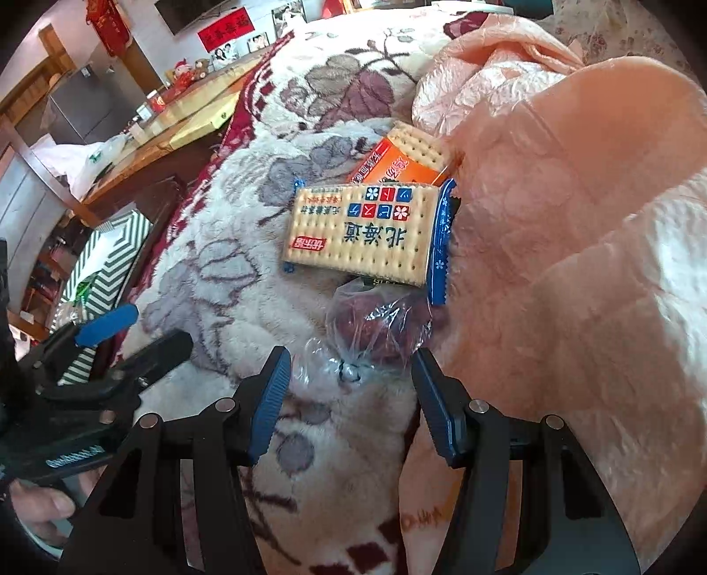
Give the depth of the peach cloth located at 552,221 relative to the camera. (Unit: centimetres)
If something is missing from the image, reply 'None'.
9.8 cm
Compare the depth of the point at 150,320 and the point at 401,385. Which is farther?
the point at 150,320
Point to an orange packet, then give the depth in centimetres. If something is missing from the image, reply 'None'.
406,164, 17.6 cm
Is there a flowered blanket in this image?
yes
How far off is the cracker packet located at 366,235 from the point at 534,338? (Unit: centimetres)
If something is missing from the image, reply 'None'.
10.5 cm
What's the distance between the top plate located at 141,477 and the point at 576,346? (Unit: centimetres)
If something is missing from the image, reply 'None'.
None
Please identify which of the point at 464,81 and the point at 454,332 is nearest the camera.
the point at 454,332
